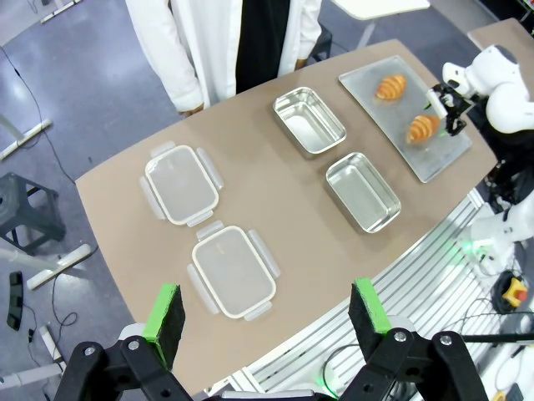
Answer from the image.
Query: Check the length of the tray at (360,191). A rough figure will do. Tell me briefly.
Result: I'd say 190 millimetres.
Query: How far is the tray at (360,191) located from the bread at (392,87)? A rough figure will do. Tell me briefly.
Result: ~370 millimetres
